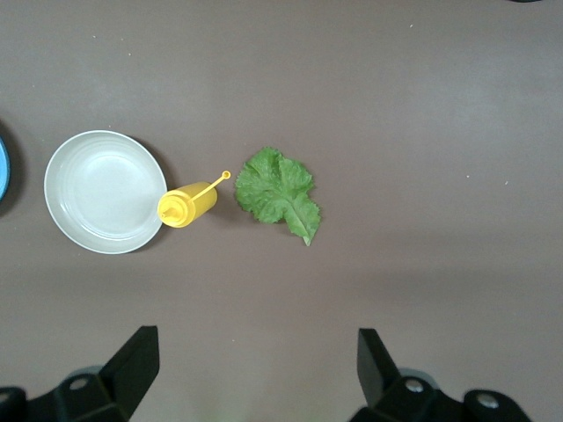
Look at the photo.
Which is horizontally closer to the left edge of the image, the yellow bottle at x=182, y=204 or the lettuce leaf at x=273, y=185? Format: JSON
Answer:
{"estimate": "the yellow bottle"}
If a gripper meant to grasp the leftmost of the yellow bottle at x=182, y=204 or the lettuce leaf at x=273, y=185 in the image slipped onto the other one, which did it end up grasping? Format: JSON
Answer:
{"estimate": "the lettuce leaf"}
